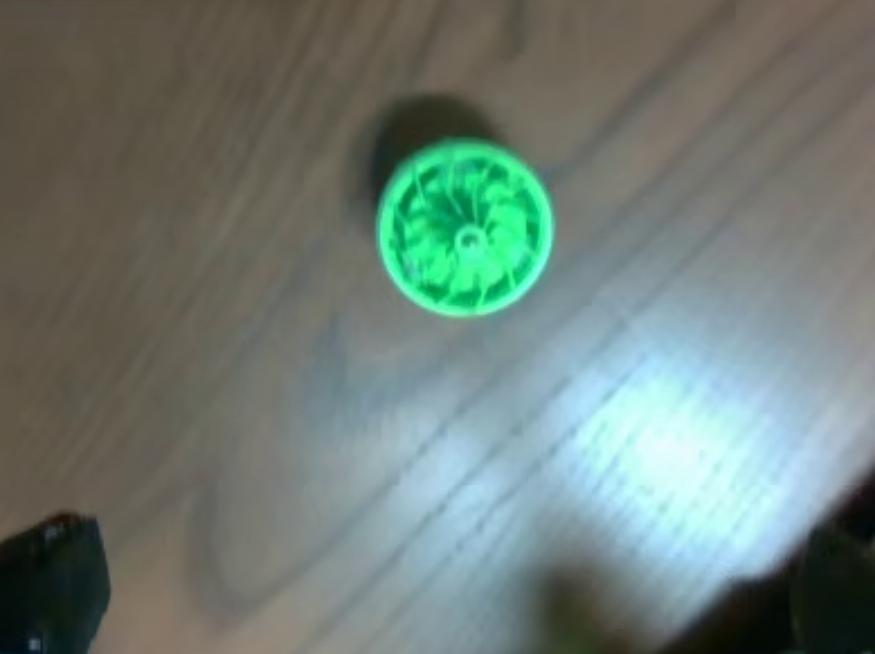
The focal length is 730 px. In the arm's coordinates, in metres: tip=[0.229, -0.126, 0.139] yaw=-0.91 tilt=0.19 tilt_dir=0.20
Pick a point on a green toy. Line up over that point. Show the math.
Green toy: pixel (464, 210)
Spot straight below the gripper: (404, 296)
Error right in the image ≈ 0.017 m
Error up in the image ≈ 0.033 m
Image right, in the arm's axes = (cos(yaw), sin(yaw)) = (cos(-0.91), sin(-0.91)) = (0.614, -0.790)
Image up, in the arm's axes = (-sin(yaw), cos(yaw)) = (0.790, 0.614)
Move = error right × image right + error up × image up = 0.017 × (0.614, -0.790) + 0.033 × (0.790, 0.614) = (0.037, 0.007) m
Goal = tip + move = (0.229, -0.126) + (0.037, 0.007) = (0.266, -0.119) m
Length of the move = √(0.037² + 0.007²) = 0.038 m
Lined up to begin with (within 0.02 m)? 0.038 ≥ 0.02, so no
